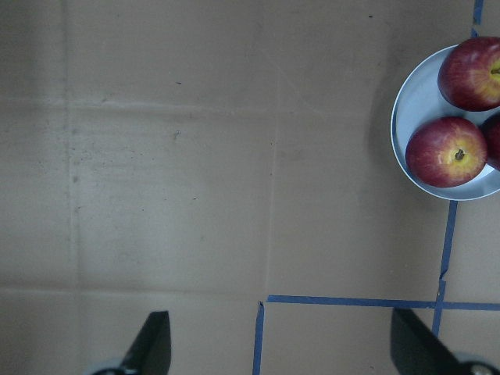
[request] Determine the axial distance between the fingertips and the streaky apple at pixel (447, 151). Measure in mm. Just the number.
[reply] 229
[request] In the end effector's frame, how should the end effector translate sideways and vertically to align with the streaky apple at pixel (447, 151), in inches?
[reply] 7.7 to the right, 3.0 up
